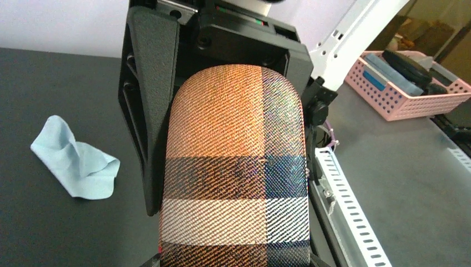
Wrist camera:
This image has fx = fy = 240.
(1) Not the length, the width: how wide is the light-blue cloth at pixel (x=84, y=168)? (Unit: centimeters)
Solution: 6.6 cm
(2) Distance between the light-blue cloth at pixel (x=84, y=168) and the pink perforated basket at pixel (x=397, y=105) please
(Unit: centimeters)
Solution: 66.0 cm
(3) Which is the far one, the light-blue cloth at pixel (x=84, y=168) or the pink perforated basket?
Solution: The pink perforated basket
